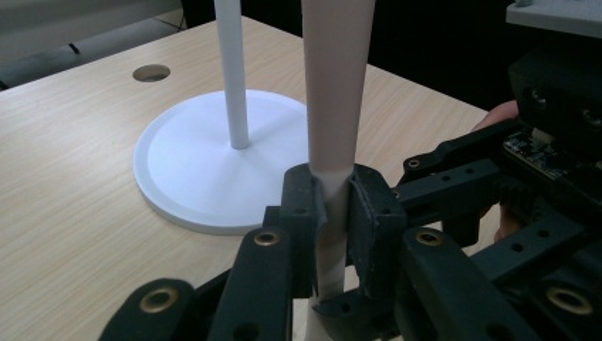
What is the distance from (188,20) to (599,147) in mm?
1396

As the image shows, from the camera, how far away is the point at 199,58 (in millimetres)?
467

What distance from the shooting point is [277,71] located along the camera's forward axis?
45.7 cm

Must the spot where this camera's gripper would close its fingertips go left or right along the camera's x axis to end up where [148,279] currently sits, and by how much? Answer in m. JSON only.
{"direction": "left", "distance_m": 0.127}

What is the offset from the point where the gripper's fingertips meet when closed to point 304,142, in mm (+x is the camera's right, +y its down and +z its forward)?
(-6, -38, 224)

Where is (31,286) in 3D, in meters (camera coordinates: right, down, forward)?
(-0.198, 0.085, 0.225)

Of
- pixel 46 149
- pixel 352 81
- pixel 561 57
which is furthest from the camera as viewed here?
pixel 46 149

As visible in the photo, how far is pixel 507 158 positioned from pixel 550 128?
0.02 meters

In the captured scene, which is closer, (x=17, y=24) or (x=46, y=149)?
(x=46, y=149)

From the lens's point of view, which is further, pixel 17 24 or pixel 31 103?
pixel 17 24

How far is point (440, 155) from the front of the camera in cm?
15.2

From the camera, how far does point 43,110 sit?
0.36 meters

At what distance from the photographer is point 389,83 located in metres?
0.46

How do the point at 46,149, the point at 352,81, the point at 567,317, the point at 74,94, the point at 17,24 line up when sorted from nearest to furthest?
the point at 567,317 → the point at 352,81 → the point at 46,149 → the point at 74,94 → the point at 17,24

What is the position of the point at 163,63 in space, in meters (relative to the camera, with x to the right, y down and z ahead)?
(-0.203, -0.159, 0.453)

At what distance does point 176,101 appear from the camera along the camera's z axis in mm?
391

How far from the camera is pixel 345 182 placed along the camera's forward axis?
9.1 centimetres

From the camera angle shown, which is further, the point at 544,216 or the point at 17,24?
the point at 17,24

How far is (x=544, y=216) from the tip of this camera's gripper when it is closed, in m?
0.08

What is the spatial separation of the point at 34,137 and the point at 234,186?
9.21 inches

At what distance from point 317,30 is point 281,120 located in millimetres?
291

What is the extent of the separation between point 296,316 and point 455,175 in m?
0.15

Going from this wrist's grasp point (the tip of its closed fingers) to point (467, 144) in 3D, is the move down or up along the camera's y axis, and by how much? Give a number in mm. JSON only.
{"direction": "up", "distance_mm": 20}

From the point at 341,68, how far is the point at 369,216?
1.46 inches

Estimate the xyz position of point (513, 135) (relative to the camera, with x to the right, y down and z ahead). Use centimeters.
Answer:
(9.8, -1.6, 14.1)

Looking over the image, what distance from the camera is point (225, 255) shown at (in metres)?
0.25

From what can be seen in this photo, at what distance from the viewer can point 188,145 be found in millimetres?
321
